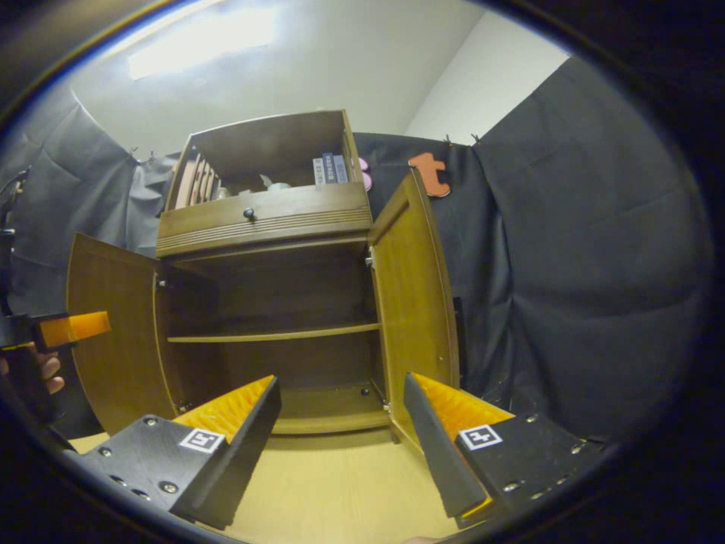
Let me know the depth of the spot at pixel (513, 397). 84.7 cm or so.
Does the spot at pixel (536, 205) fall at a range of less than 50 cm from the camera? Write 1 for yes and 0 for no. 0
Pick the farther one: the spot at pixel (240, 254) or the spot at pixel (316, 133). That's the spot at pixel (316, 133).
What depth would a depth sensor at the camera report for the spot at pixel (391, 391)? The camera is 45.5 cm from the spot at pixel (391, 391).
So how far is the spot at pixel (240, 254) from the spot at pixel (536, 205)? That's roughly 111.8 cm.
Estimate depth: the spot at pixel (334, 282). Roughly 88.4 cm from the viewpoint.
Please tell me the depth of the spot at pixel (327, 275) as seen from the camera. Around 88.3 cm.
